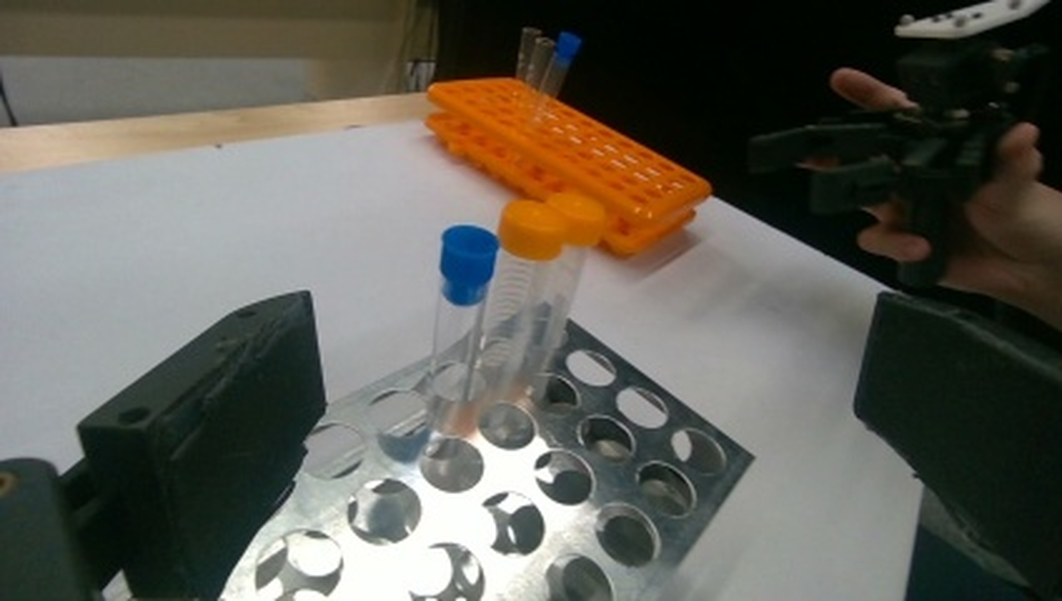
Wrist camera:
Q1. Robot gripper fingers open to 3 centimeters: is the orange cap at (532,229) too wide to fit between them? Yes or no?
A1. no

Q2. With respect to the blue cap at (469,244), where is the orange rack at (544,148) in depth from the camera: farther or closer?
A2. farther

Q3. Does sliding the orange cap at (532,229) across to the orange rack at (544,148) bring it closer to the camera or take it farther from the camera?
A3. farther

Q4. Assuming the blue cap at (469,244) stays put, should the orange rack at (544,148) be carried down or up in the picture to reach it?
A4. down

